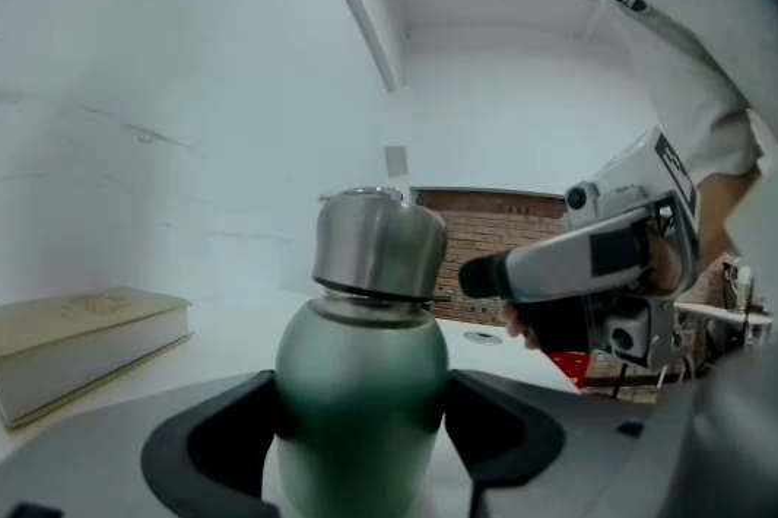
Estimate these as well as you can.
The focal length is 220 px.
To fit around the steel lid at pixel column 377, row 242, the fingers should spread 59 millimeters.
